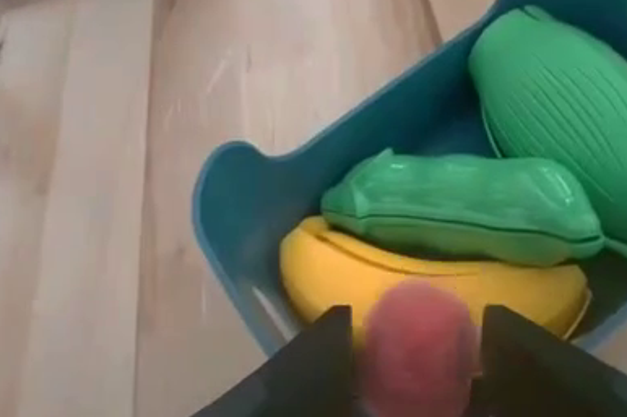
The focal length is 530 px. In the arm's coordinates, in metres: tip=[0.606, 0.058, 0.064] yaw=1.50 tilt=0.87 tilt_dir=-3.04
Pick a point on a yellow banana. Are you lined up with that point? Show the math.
Yellow banana: at (340, 271)
Spot straight below the gripper: (424, 322)
Gap right in the image ~ -0.026 m
Gap up in the image ~ 0.025 m
Image right, in the arm's axes = (cos(yaw), sin(yaw)) = (cos(1.50), sin(1.50)) = (0.071, 0.997)
Image up, in the arm's axes = (-sin(yaw), cos(yaw)) = (-0.997, 0.071)
Move = gap right * image right + gap up * image up = -0.026 * (0.071, 0.997) + 0.025 * (-0.997, 0.071) = (-0.027, -0.024) m
New position = tip + move = (0.606, 0.058) + (-0.027, -0.024) = (0.579, 0.034) m
Length of the move = sqrt((-0.027)**2 + (-0.024)**2) = 0.036 m
Lined up (within 0.02 m)? 0.036 >= 0.02, so no
